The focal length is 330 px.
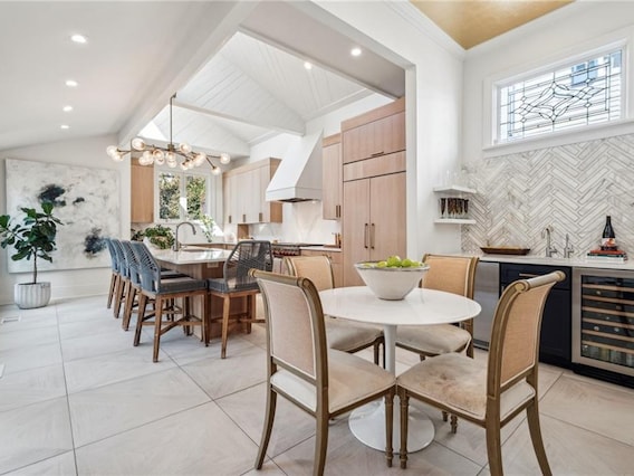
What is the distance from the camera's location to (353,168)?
391 cm

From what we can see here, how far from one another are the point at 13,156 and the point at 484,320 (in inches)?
270

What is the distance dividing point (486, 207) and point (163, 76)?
381 cm

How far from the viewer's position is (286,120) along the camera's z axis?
580cm

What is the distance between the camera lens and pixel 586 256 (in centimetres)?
271

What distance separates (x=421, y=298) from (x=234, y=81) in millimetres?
4948

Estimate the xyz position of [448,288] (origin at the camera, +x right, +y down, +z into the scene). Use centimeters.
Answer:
(93, 36, 227)

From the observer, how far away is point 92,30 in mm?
2495

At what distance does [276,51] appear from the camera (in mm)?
4749

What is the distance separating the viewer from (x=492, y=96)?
11.2 ft

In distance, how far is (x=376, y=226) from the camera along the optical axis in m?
3.60

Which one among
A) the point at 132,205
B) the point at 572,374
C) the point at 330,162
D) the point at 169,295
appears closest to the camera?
the point at 572,374

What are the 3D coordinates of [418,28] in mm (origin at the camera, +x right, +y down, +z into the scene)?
(967, -1988, 3057)

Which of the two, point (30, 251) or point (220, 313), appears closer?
point (220, 313)

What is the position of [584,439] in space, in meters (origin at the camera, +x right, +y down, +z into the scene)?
(1.44, 1.08, 1.69)

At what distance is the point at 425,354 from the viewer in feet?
6.34

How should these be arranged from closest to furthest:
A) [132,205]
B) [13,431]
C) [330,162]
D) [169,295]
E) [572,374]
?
[13,431] → [572,374] → [169,295] → [330,162] → [132,205]

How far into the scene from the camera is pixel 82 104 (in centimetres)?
400

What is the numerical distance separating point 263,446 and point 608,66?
392cm

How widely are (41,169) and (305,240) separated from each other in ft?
14.3

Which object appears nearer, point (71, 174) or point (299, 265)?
point (299, 265)

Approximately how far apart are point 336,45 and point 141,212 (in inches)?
215

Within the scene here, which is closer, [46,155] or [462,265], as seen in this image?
[462,265]
